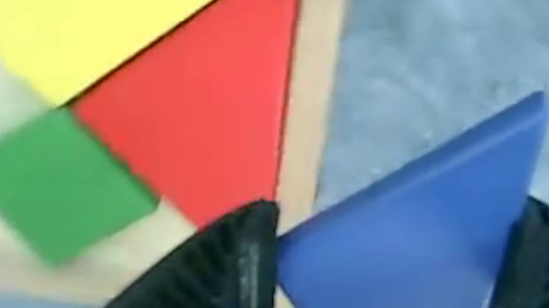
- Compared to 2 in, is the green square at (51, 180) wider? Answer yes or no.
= no
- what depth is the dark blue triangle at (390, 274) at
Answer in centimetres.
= 11.5
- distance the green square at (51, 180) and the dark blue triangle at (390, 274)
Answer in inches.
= 4.3
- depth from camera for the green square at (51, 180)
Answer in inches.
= 7.4
